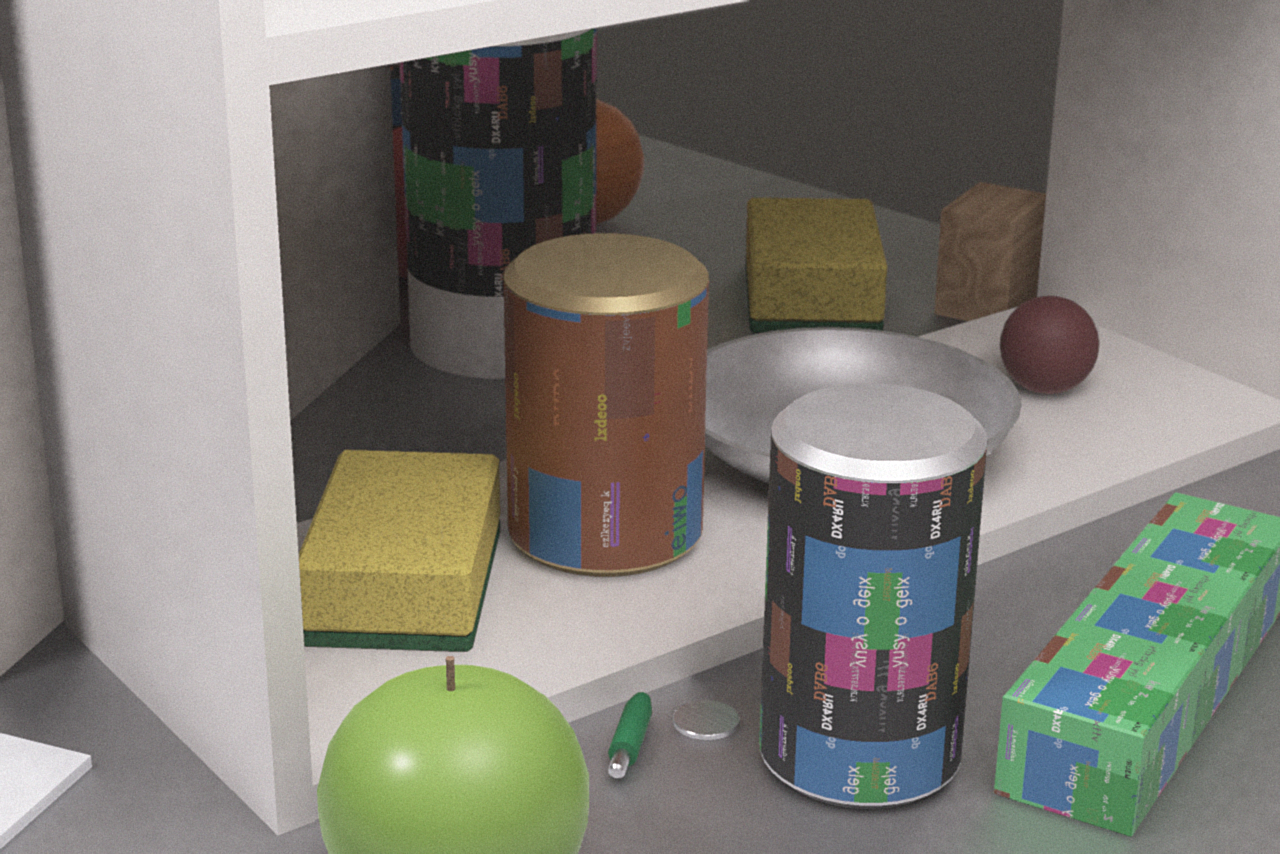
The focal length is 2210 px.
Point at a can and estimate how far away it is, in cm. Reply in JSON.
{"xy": [605, 402], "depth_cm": 77.8}
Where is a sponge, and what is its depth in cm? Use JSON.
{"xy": [814, 264], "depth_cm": 104.8}
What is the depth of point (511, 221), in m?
0.979
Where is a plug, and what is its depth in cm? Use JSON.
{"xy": [629, 734], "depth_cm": 72.2}
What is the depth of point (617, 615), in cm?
78.6
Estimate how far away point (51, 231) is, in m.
0.716
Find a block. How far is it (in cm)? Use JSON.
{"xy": [989, 251], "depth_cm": 106.1}
